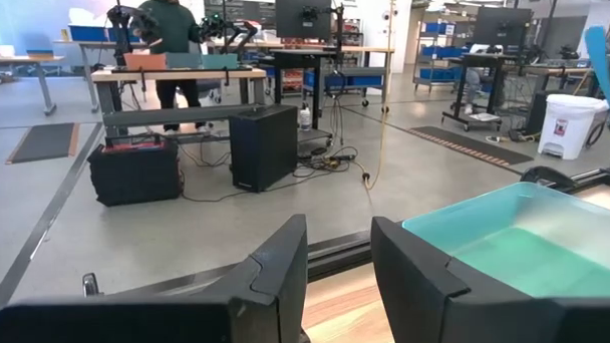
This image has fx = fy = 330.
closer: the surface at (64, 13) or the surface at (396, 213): The surface at (396, 213)
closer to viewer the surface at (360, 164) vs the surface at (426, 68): The surface at (360, 164)
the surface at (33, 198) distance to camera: 232cm
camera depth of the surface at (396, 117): 473cm
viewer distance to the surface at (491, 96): 425cm
